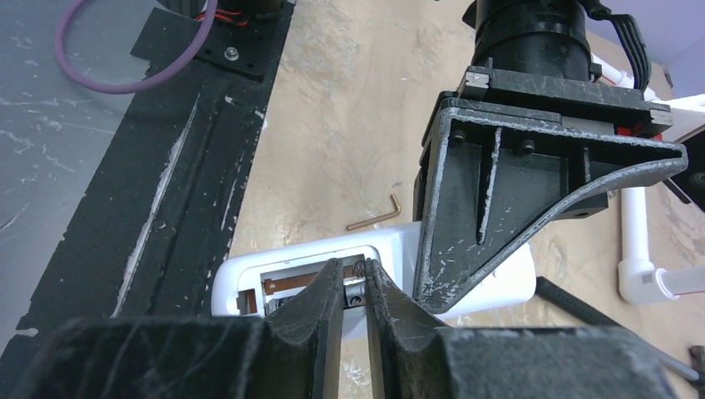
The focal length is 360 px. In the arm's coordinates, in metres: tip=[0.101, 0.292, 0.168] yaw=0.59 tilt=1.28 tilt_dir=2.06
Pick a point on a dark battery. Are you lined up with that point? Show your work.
Dark battery: pixel (355, 298)
Spot straight below the gripper: (290, 320)
Gap right in the image ≈ 0.002 m
Gap up in the image ≈ -0.012 m (as if seen from straight overhead; perspective puts the point's pixel above the landing spot)
Image right, in the arm's axes = (cos(yaw), sin(yaw)) = (cos(0.59), sin(0.59)) = (0.831, 0.556)
Image up, in the arm's axes = (-sin(yaw), cos(yaw)) = (-0.556, 0.831)
Move = gap right * image right + gap up * image up = 0.002 * (0.831, 0.556) + (-0.012) * (-0.556, 0.831) = (0.008, -0.009) m
New position = tip + move = (0.101, 0.292) + (0.008, -0.009) = (0.109, 0.283) m
Distance to move = sqrt(0.008^2 + (-0.009)^2) = 0.012 m
Lined up (within 0.02 m)? 0.012 < 0.02, so yes
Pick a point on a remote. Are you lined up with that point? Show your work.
Remote: pixel (237, 279)
Spot straight below the gripper: (290, 320)
Gap right in the image ≈ -0.045 m
Gap up in the image ≈ -0.004 m
Image right, in the arm's axes = (cos(yaw), sin(yaw)) = (cos(0.59), sin(0.59)) = (0.831, 0.556)
Image up, in the arm's axes = (-sin(yaw), cos(yaw)) = (-0.556, 0.831)
Move = gap right * image right + gap up * image up = -0.045 * (0.831, 0.556) + (-0.004) * (-0.556, 0.831) = (-0.035, -0.028) m
New position = tip + move = (0.101, 0.292) + (-0.035, -0.028) = (0.066, 0.264) m
Distance to move = sqrt((-0.035)^2 + (-0.028)^2) = 0.045 m
Lined up (within 0.02 m)? 0.045 >= 0.02, so no
